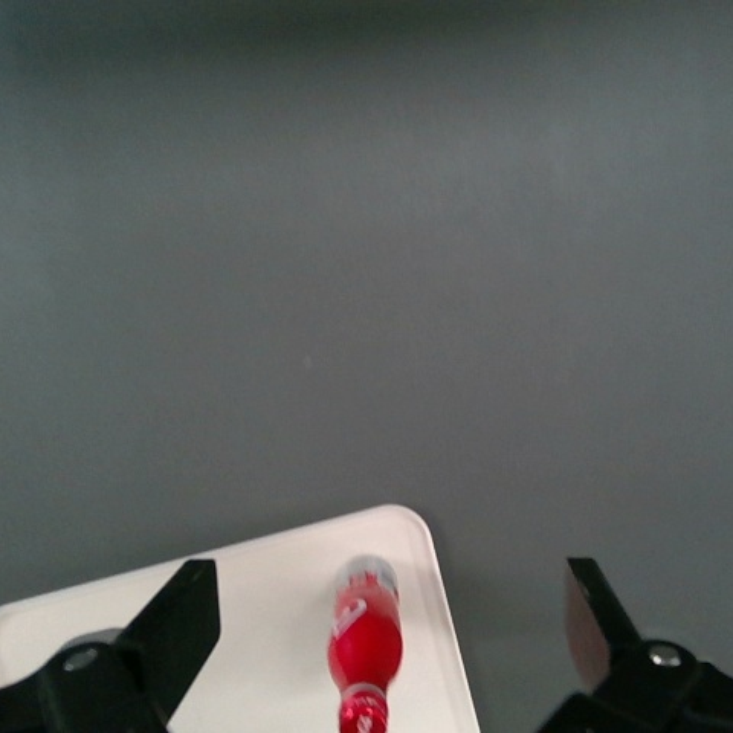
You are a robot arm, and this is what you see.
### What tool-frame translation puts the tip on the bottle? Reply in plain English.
The fingertips will meet the bottle after a gripper-frame move of 3.0 cm left, 15.9 cm down and 22.8 cm forward.

